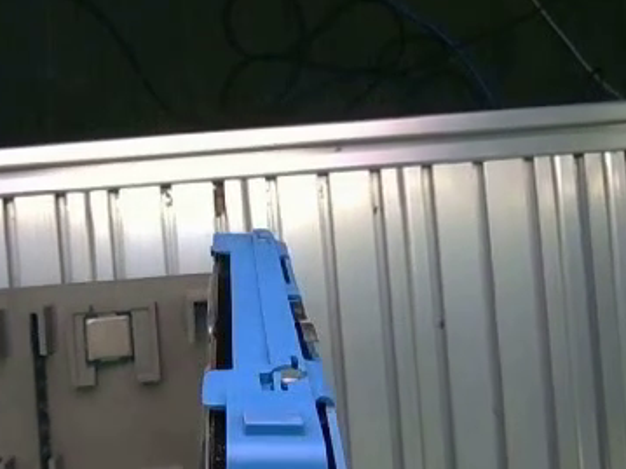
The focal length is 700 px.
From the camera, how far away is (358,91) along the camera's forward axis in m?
1.406

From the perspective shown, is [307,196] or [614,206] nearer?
[307,196]

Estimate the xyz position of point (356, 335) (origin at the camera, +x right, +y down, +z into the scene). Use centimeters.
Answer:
(3.2, 7.7, 53.4)

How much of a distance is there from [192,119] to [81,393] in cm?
93.2

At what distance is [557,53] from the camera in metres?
1.474

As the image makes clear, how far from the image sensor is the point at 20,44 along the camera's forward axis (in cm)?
130.8

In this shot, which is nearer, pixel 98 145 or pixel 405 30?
pixel 98 145

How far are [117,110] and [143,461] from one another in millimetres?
968

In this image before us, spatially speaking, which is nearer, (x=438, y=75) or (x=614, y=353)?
(x=614, y=353)

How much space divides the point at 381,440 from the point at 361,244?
0.489ft

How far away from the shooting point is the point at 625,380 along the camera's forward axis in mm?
563

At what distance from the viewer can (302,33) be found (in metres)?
1.392

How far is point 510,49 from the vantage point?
1459 mm

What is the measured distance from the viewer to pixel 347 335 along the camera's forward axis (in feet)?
1.750

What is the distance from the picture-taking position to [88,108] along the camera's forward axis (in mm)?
1324

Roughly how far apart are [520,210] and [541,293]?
0.066 meters

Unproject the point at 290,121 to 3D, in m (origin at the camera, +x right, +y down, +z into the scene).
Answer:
(-0.047, -0.224, 1.384)
